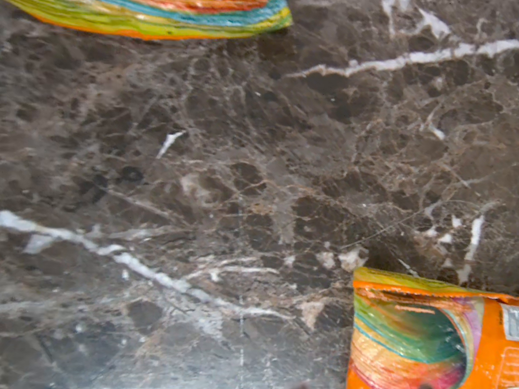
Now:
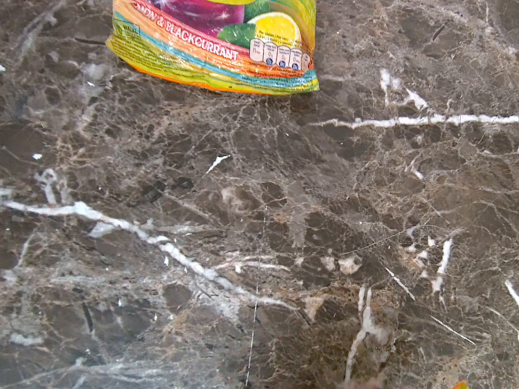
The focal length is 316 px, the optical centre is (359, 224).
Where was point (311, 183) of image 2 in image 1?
[296, 159]
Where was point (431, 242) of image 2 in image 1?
[456, 222]
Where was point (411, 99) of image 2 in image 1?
[427, 25]
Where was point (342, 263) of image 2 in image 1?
[343, 258]
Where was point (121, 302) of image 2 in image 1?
[80, 328]
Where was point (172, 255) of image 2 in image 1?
[131, 267]
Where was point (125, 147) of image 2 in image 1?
[47, 133]
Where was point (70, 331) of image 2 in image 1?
[28, 365]
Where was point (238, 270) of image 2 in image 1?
[214, 278]
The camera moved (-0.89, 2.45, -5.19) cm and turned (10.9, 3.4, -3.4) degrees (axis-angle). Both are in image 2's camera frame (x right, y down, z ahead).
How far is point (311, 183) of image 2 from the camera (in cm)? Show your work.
Same point in image 1: (296, 159)
Lens distortion: small
With the camera's turn undone = (296, 159) rotated by (-10.9, -3.4, 3.4) degrees = (280, 215)
Disparity in y = 215 − 183 = 32 px
Pixels from centre = 215 − 224 = -9 px
Depth = (focal length × move down − pixels from centre × move ahead) / disparity = (316 × 2.45 − (-9) × (-5.19)) / 32 = (774.2 − 46.71) / 32 = 727.49 / 32 = 22.7 cm
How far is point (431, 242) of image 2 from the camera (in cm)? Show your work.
Same point in image 1: (456, 222)
Lens distortion: small
With the camera's turn undone = (456, 222) rotated by (-10.9, -3.4, 3.4) degrees = (436, 288)
Disparity in y = 288 − 242 = 46 px
Pixels from centre = 288 − 224 = 64 px
Depth = (focal length × move down − pixels from centre × move ahead) / disparity = (316 × 2.45 − 64 × (-5.19)) / 46 = (774.2 − (-332.16)) / 46 = 1106.36 / 46 = 24.1 cm
